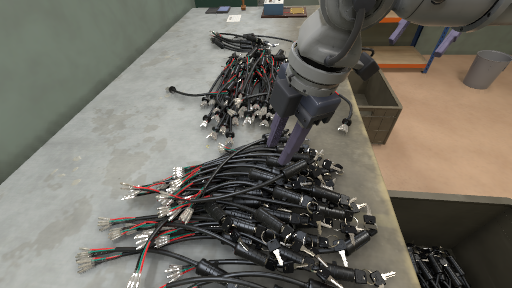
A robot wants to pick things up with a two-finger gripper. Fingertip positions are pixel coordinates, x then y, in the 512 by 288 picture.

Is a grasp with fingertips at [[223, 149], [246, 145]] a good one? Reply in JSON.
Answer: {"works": false, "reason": "slips"}

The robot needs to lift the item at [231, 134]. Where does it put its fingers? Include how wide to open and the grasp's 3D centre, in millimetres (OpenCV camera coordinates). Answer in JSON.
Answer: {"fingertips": [[225, 150], [236, 132]], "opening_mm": 72, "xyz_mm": [-63, -8, 589]}

